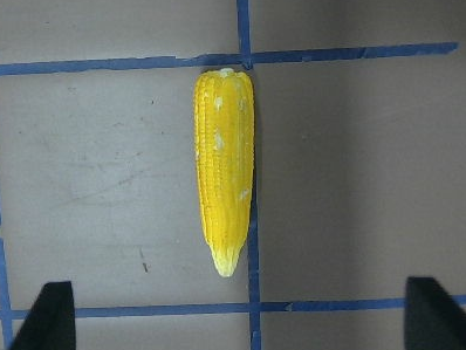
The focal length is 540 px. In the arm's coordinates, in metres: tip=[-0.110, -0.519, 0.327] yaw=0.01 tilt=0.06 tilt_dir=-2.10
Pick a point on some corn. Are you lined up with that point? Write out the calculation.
Corn: pixel (225, 104)
Spot straight below the gripper: (218, 116)
Offset right in the image ≈ 0.005 m
Offset up in the image ≈ 0.009 m
Image right, in the arm's axes = (cos(yaw), sin(yaw)) = (cos(0.01), sin(0.01)) = (1.000, 0.010)
Image up, in the arm's axes = (-sin(yaw), cos(yaw)) = (-0.010, 1.000)
Move = offset right × image right + offset up × image up = 0.005 × (1.000, 0.010) + 0.009 × (-0.010, 1.000) = (0.005, 0.009) m
Goal = tip + move = (-0.110, -0.519) + (0.005, 0.009) = (-0.105, -0.510) m
Length of the move = √(0.005² + 0.009²) = 0.010 m
Lined up (within 0.02 m)? 0.010 < 0.02, so yes
